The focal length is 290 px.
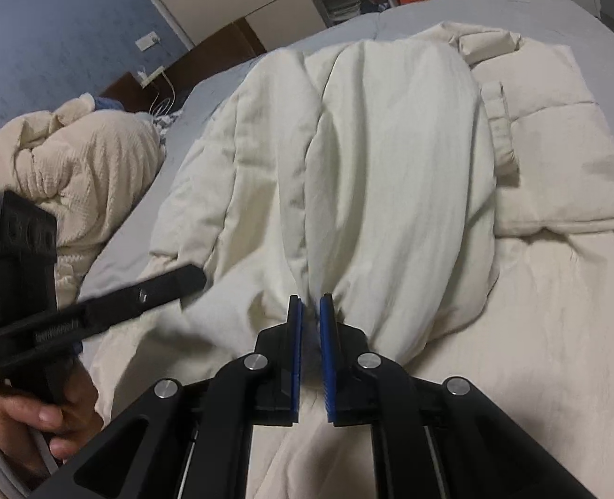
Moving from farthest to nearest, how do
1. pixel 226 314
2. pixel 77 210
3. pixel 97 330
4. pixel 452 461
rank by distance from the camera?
pixel 77 210 > pixel 226 314 > pixel 97 330 > pixel 452 461

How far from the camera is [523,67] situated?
0.17m

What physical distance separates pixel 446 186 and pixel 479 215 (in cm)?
2.8

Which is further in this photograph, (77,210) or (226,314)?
(77,210)

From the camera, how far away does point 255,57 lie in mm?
1018

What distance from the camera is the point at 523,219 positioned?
0.478ft

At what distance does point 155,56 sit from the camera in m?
1.33

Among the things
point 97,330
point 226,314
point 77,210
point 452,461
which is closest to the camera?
point 452,461

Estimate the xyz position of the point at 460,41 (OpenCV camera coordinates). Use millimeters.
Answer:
(155, -209, 206)

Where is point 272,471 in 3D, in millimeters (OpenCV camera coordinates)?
(-20, 127, 129)

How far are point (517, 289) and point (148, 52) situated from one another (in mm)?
2016

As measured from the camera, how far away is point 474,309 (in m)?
0.13

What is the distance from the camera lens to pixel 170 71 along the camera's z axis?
3.838 feet

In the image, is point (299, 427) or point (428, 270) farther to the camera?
point (299, 427)

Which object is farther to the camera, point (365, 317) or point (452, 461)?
point (365, 317)

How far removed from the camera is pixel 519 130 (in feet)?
0.51

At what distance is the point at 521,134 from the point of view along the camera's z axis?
6.03 inches

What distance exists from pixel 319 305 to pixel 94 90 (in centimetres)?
171.9

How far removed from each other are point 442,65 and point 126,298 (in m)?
0.21

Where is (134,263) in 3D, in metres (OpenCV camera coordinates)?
(-0.306, 0.028, 0.451)

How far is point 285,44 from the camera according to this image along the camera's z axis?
135.4 cm

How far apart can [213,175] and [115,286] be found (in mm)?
403

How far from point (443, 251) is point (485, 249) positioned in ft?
0.11
